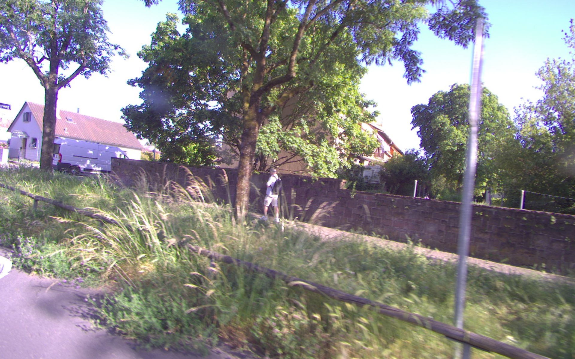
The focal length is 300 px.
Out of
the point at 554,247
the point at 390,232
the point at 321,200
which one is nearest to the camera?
the point at 554,247

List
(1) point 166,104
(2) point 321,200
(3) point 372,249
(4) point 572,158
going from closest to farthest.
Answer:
1. (3) point 372,249
2. (2) point 321,200
3. (1) point 166,104
4. (4) point 572,158

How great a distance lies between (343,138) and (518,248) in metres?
11.1

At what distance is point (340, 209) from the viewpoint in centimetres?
953

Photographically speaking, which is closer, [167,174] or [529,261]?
[529,261]

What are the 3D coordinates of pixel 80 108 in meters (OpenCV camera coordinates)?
(-25.15, -9.20, 35.64)

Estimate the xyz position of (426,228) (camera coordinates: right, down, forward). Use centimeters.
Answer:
(382, 110, 824)

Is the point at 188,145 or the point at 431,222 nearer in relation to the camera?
the point at 431,222

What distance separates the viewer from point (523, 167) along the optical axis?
16.9 m

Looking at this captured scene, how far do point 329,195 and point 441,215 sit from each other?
333 cm

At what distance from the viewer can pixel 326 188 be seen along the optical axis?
32.3 ft

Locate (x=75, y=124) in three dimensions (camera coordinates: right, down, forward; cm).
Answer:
(-2353, -665, 3256)

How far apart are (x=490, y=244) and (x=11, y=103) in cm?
1634

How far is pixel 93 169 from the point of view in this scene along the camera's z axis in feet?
69.8

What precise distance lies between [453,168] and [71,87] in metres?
40.2

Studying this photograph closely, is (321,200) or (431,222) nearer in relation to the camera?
(431,222)

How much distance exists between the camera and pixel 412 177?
55.4ft

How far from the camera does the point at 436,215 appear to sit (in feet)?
26.6

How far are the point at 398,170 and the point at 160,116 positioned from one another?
12.5 m

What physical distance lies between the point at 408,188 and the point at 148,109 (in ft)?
48.4

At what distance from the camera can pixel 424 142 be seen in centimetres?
4676

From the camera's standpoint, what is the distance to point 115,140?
35.0 m

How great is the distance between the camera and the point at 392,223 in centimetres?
870
